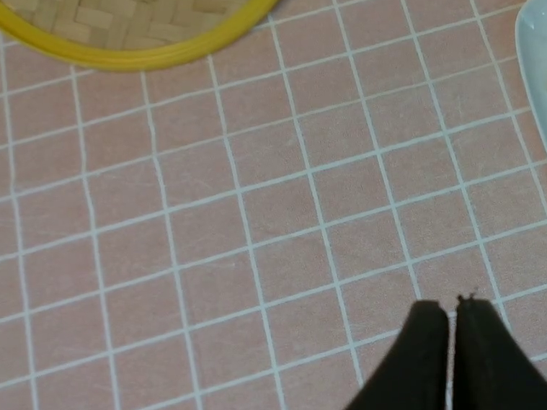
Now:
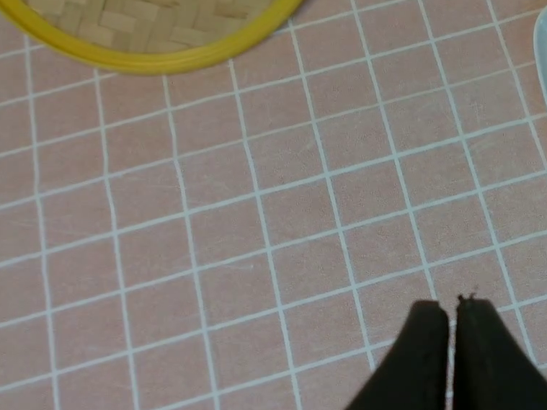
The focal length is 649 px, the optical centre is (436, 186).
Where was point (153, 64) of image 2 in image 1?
[130, 60]
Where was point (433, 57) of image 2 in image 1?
[415, 52]
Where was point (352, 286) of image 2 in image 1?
[334, 283]
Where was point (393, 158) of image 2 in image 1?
[376, 153]
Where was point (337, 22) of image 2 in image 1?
[318, 17]
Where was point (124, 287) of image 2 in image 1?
[103, 287]
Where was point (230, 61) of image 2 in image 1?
[210, 57]
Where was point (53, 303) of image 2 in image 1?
[31, 304]
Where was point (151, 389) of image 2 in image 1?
[132, 390]
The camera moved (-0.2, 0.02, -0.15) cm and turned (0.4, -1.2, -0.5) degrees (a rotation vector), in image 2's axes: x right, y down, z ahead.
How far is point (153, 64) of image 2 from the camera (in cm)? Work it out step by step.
Match in image 1: (130, 60)
Lens distortion: small
Corrected for the turn = (130, 60) rotated by (-0.4, 1.2, 0.5) degrees = (148, 63)
Parallax in x = 148 - 153 = -5 px, too small to triangulate
Depth ≈ 45.4 cm
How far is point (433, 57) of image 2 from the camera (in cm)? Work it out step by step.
Match in image 1: (415, 52)
Lens distortion: small
Corrected for the turn = (415, 52) rotated by (-0.4, 1.2, 0.5) degrees = (430, 57)
Parallax in x = 430 - 433 = -3 px, too small to triangulate
Depth ≈ 45.7 cm
